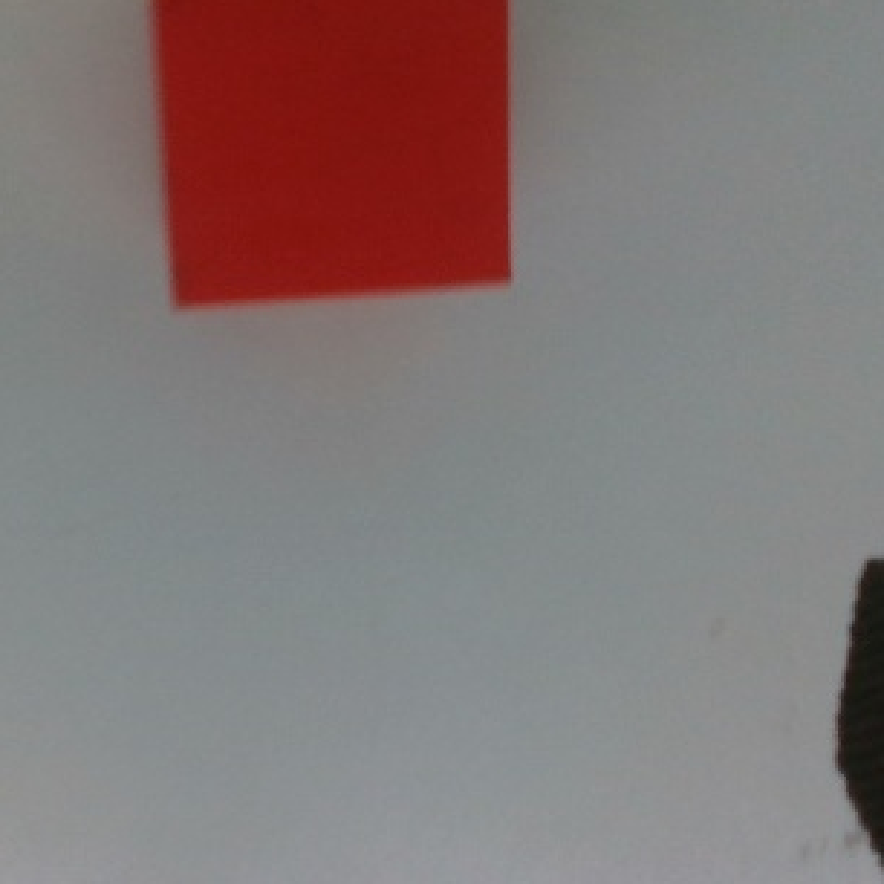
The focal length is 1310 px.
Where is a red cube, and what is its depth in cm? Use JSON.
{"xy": [330, 111], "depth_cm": 17.9}
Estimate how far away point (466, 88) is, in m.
0.180
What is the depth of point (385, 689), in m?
0.253
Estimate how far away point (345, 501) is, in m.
0.245
